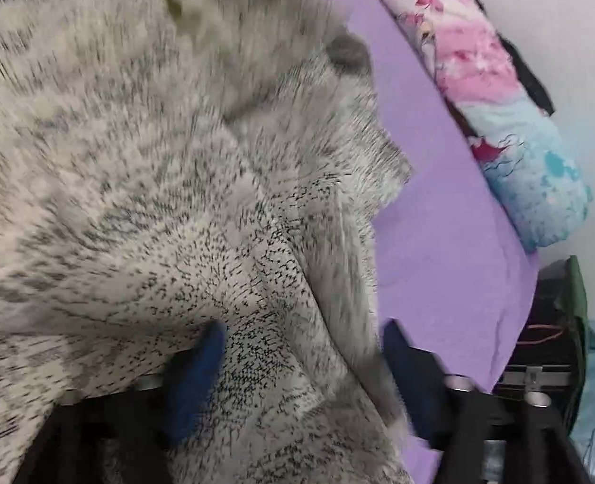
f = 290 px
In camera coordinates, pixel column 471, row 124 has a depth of 0.478 meters.
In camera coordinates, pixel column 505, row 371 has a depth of 0.528 meters.
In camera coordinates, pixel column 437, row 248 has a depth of 0.327 meters.
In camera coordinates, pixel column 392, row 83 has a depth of 0.383 meters.
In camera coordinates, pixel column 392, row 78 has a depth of 0.388 meters.
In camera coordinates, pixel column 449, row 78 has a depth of 0.464 meters.
